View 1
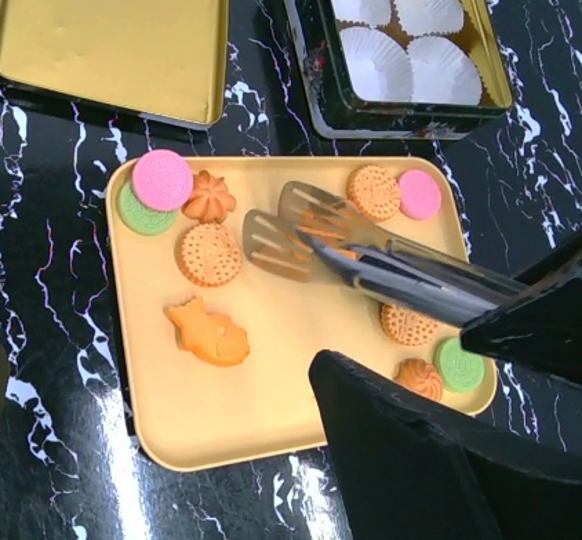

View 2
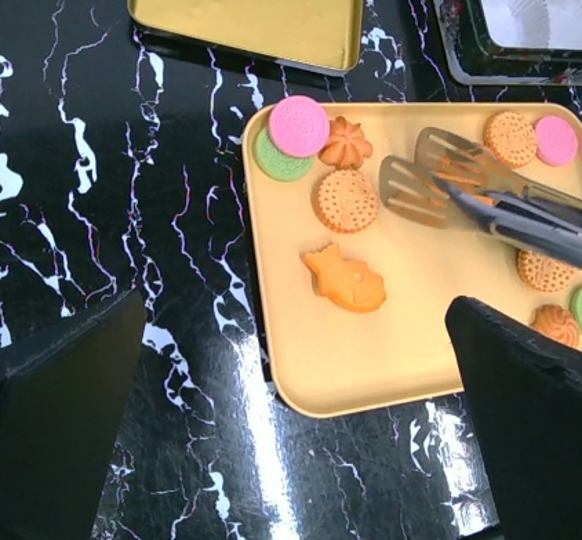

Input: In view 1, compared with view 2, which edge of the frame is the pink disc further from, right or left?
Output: right
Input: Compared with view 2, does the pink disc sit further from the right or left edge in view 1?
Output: right
